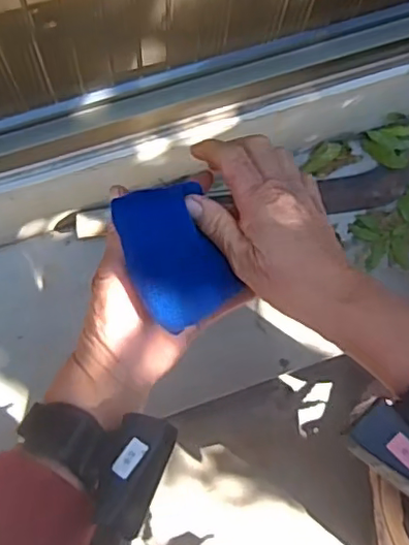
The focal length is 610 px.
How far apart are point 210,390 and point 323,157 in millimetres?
333

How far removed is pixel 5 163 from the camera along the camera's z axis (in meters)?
0.616

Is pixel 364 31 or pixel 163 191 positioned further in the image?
pixel 364 31

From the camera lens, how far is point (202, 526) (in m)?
0.835

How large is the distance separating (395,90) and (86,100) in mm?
373

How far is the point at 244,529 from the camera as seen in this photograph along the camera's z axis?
0.840 meters

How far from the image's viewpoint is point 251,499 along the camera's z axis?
2.783ft

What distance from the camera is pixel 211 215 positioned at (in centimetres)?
41.3

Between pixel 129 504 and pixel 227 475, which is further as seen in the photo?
pixel 227 475

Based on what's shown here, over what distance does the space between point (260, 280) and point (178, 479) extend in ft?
1.731

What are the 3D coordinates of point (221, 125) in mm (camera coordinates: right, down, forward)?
(19, -160, 656)

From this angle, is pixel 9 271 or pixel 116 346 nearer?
pixel 116 346

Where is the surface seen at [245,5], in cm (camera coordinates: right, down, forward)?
(6.1, -39.6, 88.7)

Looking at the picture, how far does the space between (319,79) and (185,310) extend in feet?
1.205

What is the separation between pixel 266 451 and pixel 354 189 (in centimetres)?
38.1

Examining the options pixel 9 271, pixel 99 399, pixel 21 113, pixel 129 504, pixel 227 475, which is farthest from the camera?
pixel 227 475

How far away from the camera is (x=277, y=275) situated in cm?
39.3

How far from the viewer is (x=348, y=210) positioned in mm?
808

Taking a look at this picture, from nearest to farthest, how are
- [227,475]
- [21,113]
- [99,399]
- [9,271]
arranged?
1. [99,399]
2. [21,113]
3. [9,271]
4. [227,475]

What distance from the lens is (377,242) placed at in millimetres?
790

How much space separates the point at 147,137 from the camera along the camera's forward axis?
64.1 cm

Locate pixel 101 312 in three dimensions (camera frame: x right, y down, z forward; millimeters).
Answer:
(-70, 27, 415)

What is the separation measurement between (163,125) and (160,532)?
1.763 feet
